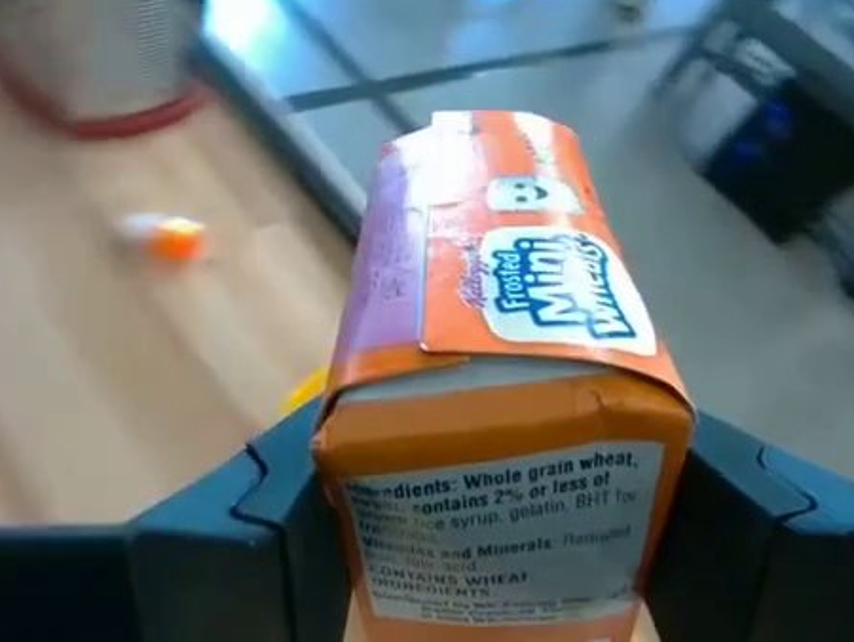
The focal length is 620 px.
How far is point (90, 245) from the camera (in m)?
0.365
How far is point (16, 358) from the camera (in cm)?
31.3
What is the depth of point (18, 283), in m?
0.336
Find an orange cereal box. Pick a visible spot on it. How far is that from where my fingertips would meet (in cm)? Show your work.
Where the fingertips would meet: pixel (497, 399), depth: about 10.9 cm
Orange cereal box: pixel (500, 445), depth: about 6.7 cm
Ahead = object depth - fingertip depth = 6.7 - 10.9 = -4.2 cm
Right of the fingertips: about -0.4 cm
Down from the fingertips: about -0.2 cm
Total distance = sqrt(ahead^2 + right^2 + down^2) = sqrt((-4.2)^2 + (-0.4)^2 + (-0.2)^2) = 4.2 cm
